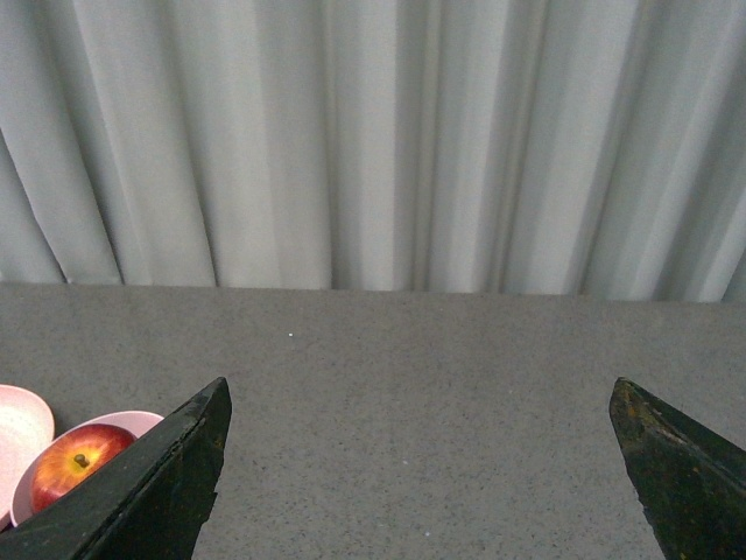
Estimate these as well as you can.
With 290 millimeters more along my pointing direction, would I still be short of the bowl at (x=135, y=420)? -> no
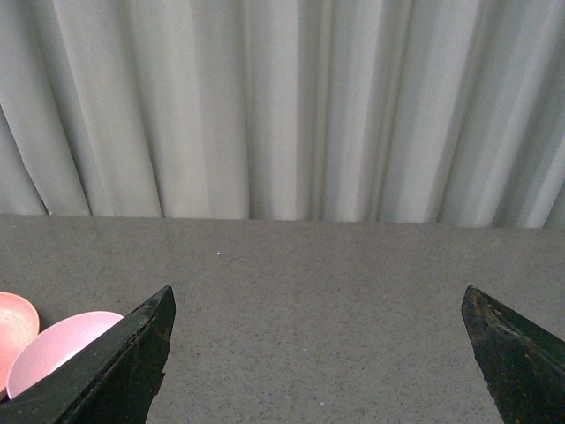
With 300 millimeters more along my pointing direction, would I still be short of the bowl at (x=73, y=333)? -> no
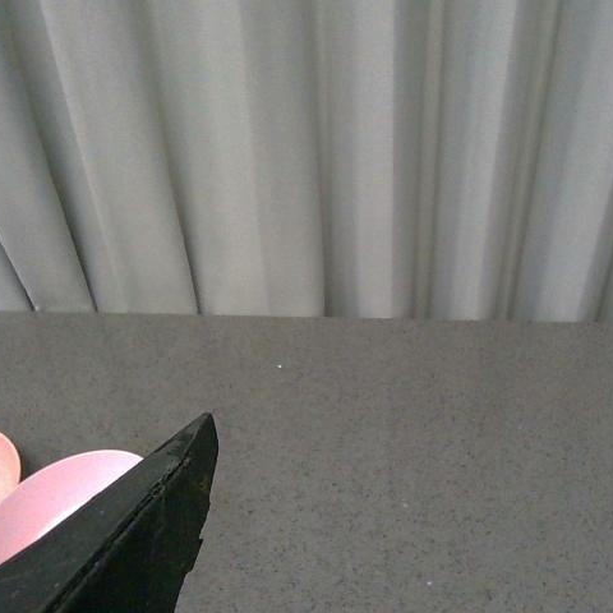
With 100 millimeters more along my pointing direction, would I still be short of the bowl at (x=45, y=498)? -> yes
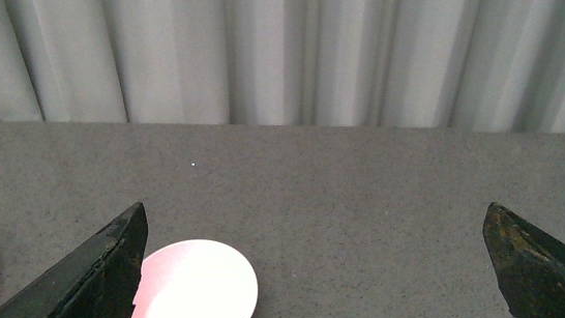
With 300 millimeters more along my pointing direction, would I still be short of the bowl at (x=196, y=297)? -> no
